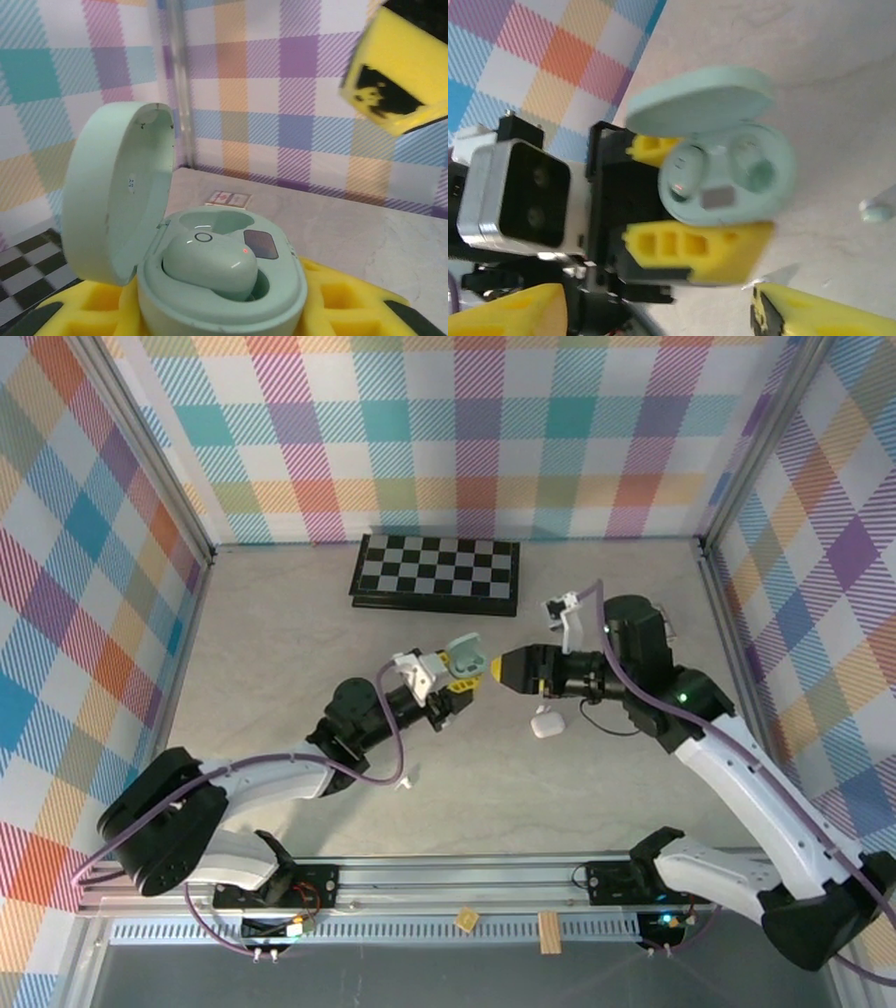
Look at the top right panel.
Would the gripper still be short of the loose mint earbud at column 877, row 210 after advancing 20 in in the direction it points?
No
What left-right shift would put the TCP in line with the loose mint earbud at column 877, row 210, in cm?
From here, 20.6 cm to the right.
